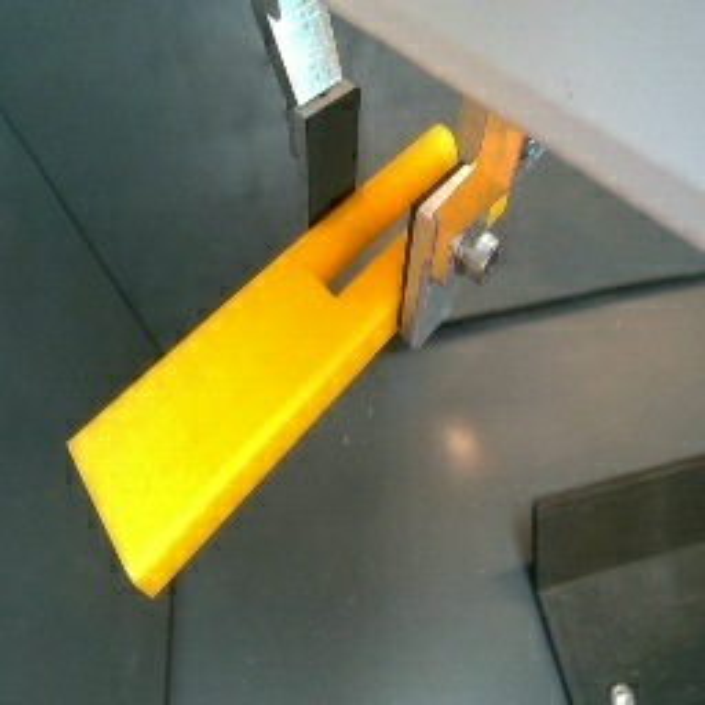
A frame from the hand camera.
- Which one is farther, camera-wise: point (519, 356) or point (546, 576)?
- Probably point (519, 356).
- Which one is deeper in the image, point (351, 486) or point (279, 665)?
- I'd go with point (351, 486).
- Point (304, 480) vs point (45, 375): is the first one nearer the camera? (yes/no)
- no
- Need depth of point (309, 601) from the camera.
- 246 mm from the camera.
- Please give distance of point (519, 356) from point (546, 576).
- 124 mm or so.
